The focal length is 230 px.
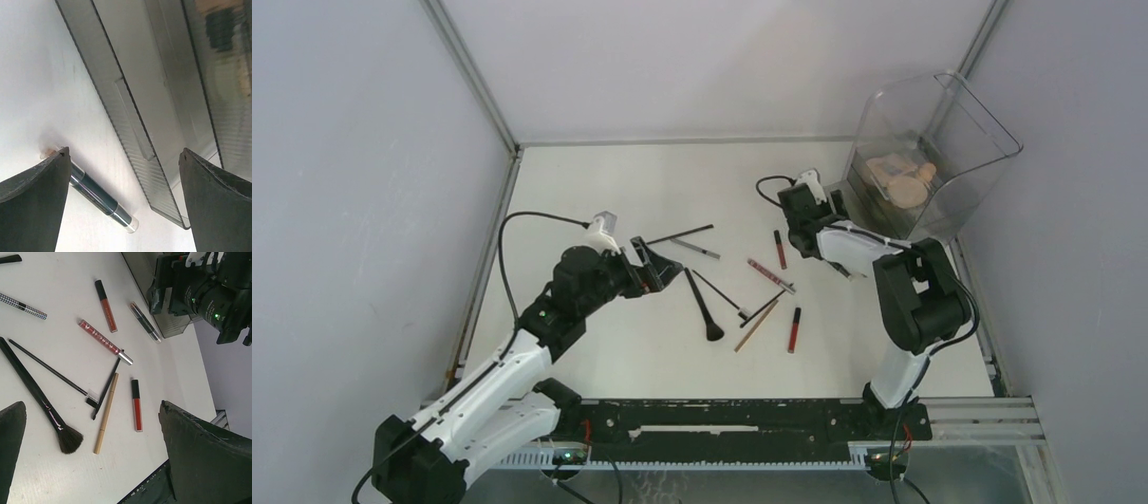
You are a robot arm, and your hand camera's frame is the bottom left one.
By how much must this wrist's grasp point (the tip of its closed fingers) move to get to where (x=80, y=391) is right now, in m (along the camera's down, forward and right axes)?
(0.004, 0.214, -0.052)

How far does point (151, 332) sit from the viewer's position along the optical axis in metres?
0.542

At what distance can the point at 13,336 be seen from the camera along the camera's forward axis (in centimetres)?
29.1

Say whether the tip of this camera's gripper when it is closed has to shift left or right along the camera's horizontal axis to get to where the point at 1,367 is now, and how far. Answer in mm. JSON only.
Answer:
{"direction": "left", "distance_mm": 138}

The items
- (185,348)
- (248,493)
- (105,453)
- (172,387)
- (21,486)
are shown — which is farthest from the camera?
(185,348)

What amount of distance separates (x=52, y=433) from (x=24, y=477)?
2.62 inches

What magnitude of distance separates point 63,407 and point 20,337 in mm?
121

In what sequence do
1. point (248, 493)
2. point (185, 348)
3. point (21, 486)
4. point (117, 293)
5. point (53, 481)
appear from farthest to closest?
point (185, 348) → point (117, 293) → point (53, 481) → point (21, 486) → point (248, 493)

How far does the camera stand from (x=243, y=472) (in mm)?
70

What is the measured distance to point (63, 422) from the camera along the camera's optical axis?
318mm

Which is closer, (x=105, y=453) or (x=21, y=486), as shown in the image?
(x=21, y=486)

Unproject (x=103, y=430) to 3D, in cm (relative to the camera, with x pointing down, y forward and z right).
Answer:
(9.0, 38.3, -3.9)

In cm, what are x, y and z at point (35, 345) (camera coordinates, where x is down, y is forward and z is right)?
(-4.8, 31.6, -13.2)

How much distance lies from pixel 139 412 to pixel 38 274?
310 mm

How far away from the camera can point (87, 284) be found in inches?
16.51

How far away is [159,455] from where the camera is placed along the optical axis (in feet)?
1.644

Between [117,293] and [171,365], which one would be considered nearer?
[117,293]

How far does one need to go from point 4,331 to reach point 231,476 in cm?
30.0

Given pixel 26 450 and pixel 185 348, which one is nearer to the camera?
pixel 26 450

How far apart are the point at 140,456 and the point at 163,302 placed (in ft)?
0.970

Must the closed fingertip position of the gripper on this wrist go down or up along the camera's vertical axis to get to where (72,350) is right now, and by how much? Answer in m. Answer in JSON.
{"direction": "up", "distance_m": 0.064}

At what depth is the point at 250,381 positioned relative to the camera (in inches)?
29.84

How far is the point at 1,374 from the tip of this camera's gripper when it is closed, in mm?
185

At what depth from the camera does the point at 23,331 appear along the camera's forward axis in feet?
0.997

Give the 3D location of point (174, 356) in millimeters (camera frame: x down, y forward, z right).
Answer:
(-57, 625, 126)

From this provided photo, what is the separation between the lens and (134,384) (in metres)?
0.463

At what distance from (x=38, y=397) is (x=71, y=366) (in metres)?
0.083
